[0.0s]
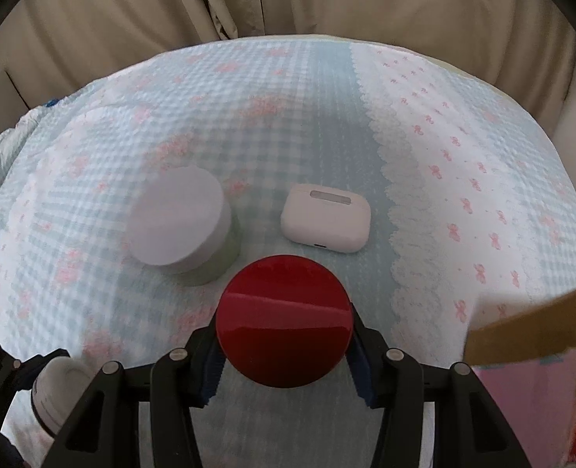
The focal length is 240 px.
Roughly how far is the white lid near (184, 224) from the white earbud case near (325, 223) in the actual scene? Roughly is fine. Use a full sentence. Going straight from the white lid near (184, 224) to the white earbud case near (325, 223) covers 3 inches.
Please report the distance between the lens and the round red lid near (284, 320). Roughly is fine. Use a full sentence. The scene depth at the round red lid near (284, 320) is 3 inches.
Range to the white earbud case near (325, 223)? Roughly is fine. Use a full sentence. From the viewpoint of this photo, the white earbud case near (325, 223) is 6 inches away.
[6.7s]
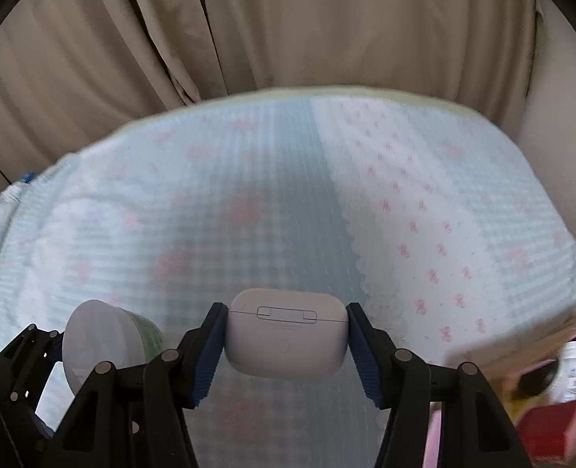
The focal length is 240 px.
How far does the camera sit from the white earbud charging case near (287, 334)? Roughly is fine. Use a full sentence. The depth of the white earbud charging case near (287, 334) is 4 inches.
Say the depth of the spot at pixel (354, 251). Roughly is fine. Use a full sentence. The range from the camera to the spot at pixel (354, 251) is 9 inches.
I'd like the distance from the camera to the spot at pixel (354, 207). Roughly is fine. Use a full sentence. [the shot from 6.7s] Looking through the camera, the spot at pixel (354, 207) is about 10 inches away.
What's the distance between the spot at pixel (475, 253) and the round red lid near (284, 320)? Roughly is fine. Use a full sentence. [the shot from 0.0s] The spot at pixel (475, 253) and the round red lid near (284, 320) sit about 6 inches from each other.
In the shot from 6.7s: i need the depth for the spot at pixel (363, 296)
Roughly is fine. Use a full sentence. The estimated depth of the spot at pixel (363, 296) from the camera is 8 inches.
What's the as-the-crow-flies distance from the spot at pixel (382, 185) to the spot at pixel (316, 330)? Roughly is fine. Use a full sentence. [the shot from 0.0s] The distance of the spot at pixel (382, 185) from the spot at pixel (316, 330) is about 5 inches.
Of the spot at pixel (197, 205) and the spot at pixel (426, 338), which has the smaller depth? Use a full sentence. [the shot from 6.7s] Looking at the spot at pixel (197, 205) and the spot at pixel (426, 338), what sits nearer the lens is the spot at pixel (426, 338).
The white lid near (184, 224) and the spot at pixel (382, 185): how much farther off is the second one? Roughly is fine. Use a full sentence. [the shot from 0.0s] The additional distance from the camera to the spot at pixel (382, 185), beyond the white lid near (184, 224), is 2 inches.
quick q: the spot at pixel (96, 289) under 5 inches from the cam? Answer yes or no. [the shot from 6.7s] No.
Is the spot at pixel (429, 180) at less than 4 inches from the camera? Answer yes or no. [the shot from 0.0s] No.
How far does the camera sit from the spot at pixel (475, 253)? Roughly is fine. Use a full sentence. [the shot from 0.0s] The spot at pixel (475, 253) lies at roughly 6 inches from the camera.
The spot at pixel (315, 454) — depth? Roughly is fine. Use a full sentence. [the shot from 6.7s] The spot at pixel (315, 454) has a depth from the camera of 5 inches.
